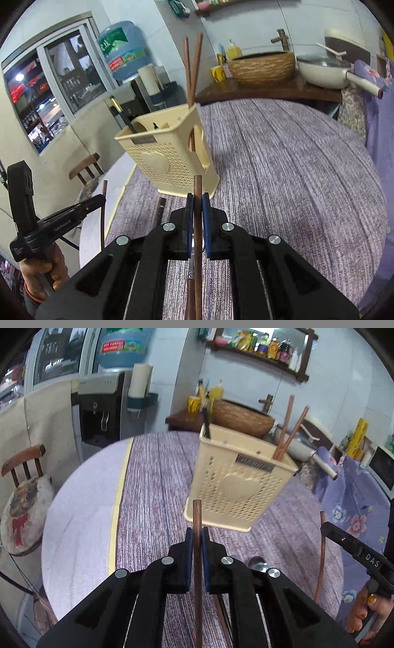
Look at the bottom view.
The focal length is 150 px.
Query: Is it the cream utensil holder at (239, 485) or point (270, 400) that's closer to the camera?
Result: the cream utensil holder at (239, 485)
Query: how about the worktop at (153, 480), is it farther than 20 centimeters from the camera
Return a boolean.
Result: true
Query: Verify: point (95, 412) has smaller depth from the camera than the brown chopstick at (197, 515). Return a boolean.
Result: false
